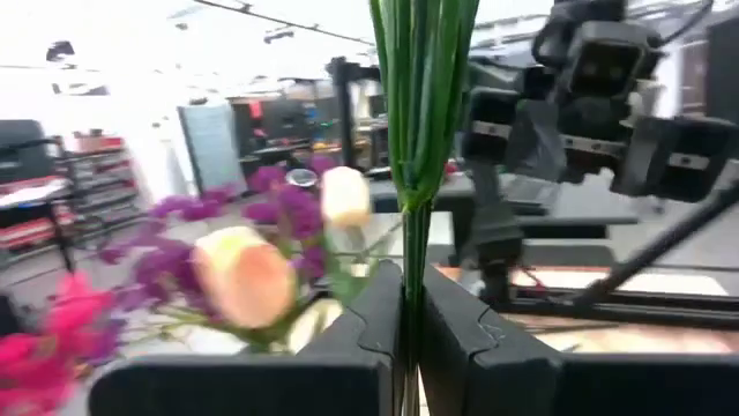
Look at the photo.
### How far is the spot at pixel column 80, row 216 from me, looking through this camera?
2951 millimetres

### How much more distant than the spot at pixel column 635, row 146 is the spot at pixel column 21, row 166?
2196 millimetres

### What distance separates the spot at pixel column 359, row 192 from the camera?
289 millimetres

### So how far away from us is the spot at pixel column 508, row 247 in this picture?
632 millimetres

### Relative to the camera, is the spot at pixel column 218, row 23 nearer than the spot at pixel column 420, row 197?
Nope

